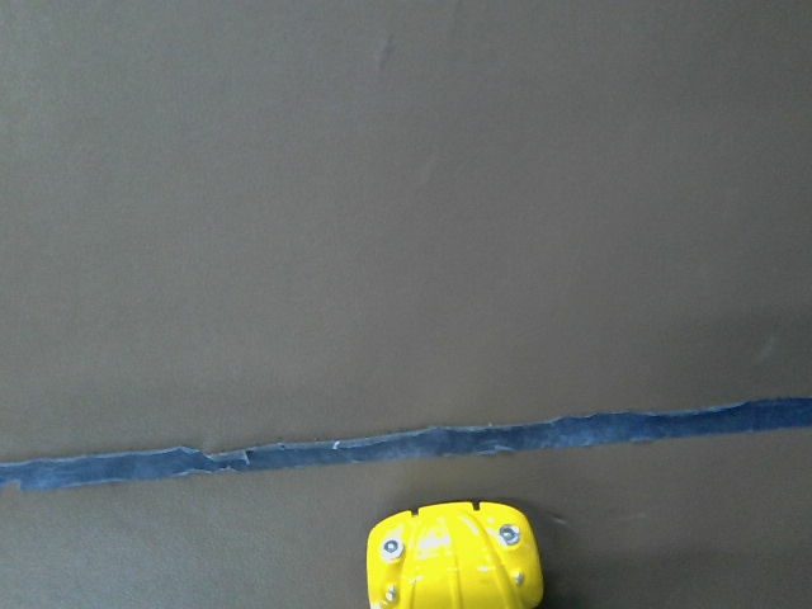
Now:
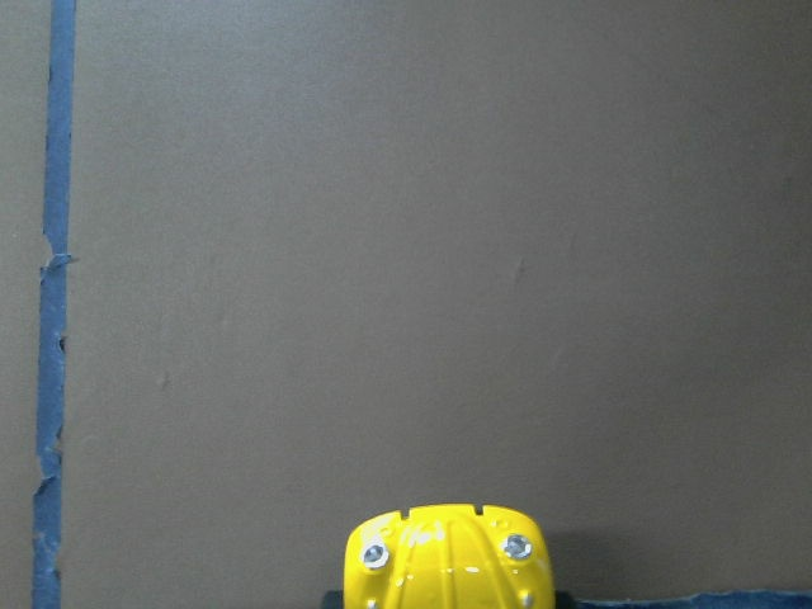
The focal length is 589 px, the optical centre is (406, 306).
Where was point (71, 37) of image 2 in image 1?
out of view
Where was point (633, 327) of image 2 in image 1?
[522, 130]
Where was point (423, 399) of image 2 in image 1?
[266, 219]
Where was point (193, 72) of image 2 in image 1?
out of view
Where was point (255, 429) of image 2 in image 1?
[62, 258]
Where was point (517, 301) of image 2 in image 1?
[381, 93]
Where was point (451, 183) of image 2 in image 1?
out of view
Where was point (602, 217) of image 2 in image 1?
out of view
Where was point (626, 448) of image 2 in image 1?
[500, 273]
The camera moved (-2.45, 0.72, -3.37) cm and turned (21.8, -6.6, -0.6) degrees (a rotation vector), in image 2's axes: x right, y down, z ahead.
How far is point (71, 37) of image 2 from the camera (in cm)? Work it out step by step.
In image 1: out of view, so can't triangulate
Depth by eye ~ 23.1 cm
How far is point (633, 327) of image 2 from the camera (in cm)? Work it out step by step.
In image 1: (522, 130)
Lens distortion: small
With the camera's turn undone = (522, 130) rotated by (-21.8, 6.6, 0.6) degrees = (590, 359)
Parallax in x = 590 - 633 = -43 px
Pixels from centre = 590 - 406 = 184 px
Depth = (focal length * move right - pixels from centre * move ahead) / parallax = (589 * (-2.45) - 184 * (-3.37)) / (-43) = (-1443.05 - (-620.08)) / (-43) = -822.97 / (-43) = 19.1 cm
